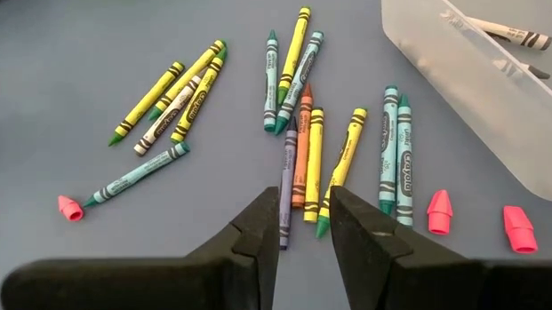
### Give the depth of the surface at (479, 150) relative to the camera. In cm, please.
17.6 cm.

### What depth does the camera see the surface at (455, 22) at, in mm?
141 mm.

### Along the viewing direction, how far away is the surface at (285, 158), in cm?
19.7 cm.

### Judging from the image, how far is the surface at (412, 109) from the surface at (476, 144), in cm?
4.4 cm.

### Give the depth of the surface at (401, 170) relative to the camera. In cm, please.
17.6 cm.

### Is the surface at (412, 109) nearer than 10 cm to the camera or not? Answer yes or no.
No.

